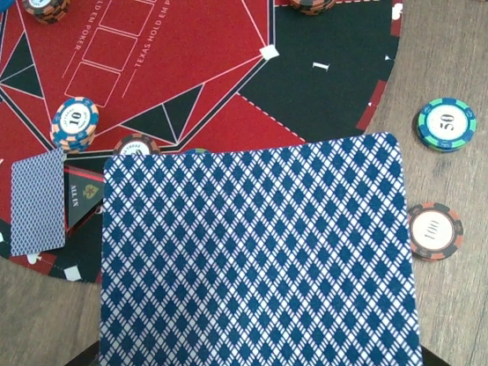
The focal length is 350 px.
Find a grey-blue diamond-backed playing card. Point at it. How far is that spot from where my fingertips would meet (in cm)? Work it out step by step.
Where the fingertips would meet: at (253, 339), depth: about 9.5 cm
Grey-blue diamond-backed playing card: at (258, 296), depth: about 6.6 cm
Ahead = object depth - fingertip depth = 6.6 - 9.5 = -2.9 cm
Right of the fingertips: about 0.1 cm
Down from the fingertips: about -1.9 cm
Straight-line distance = sqrt(ahead^2 + right^2 + down^2) = sqrt((-2.9)^2 + 0.1^2 + (-1.9)^2) = 3.5 cm
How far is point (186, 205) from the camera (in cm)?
7.1
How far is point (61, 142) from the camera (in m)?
0.291
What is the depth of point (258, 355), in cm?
6.4
